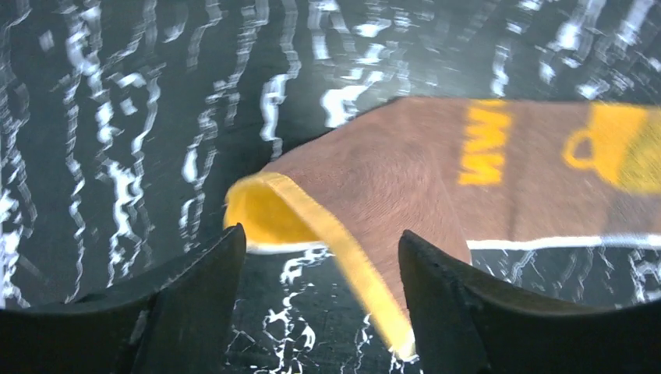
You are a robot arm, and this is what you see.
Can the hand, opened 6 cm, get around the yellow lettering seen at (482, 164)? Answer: Yes.
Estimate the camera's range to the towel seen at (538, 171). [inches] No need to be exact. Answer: 11 in.
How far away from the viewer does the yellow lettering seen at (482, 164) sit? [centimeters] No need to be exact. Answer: 28 cm.
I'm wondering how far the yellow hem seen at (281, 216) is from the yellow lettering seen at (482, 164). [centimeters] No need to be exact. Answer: 18 cm.
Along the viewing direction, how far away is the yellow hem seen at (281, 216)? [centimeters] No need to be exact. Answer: 28 cm.
